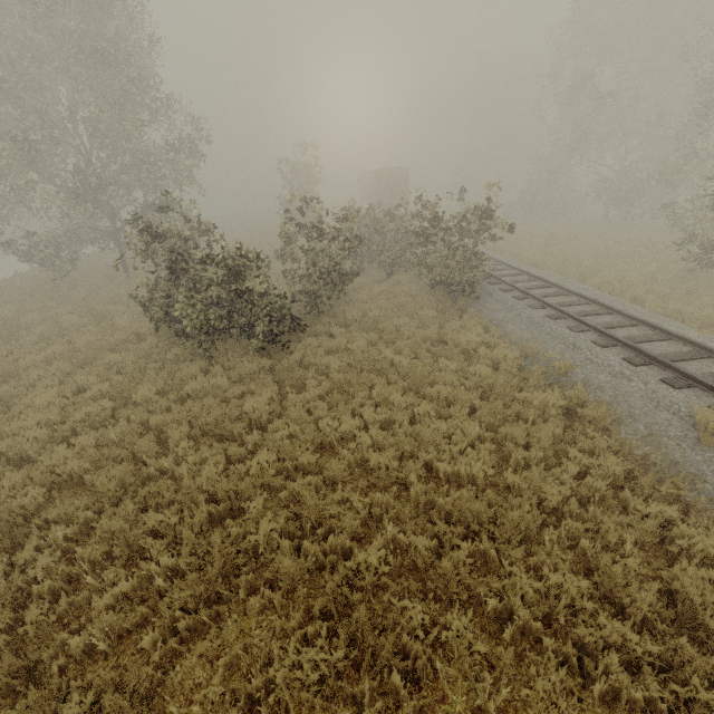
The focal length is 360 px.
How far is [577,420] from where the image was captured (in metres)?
7.25

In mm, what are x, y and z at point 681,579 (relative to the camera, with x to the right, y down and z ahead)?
(3812, 2618, 4199)

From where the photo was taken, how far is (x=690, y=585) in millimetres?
4043

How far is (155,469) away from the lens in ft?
22.7

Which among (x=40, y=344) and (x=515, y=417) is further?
(x=40, y=344)

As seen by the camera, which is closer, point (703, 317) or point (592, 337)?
point (592, 337)

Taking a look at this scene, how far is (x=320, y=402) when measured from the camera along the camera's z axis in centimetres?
832

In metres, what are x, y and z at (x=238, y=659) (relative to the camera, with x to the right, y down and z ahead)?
(-1.40, 3.58, 4.22)

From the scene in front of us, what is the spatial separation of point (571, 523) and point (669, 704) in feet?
6.46

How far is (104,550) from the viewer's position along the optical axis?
5168mm

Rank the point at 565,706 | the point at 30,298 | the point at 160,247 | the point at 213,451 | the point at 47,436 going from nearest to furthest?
the point at 565,706
the point at 213,451
the point at 47,436
the point at 160,247
the point at 30,298

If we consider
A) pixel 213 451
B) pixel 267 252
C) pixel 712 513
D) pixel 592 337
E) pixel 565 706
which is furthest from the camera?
pixel 267 252

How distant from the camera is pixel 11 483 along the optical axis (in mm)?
6590

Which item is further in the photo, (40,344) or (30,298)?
(30,298)

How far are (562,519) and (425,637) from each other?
2546 mm

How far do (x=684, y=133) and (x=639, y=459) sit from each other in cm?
2281

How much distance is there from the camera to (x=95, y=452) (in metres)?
6.94

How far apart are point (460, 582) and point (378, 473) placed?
7.29ft

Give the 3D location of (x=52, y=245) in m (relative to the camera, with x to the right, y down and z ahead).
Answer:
(-15.63, -5.71, 18.36)
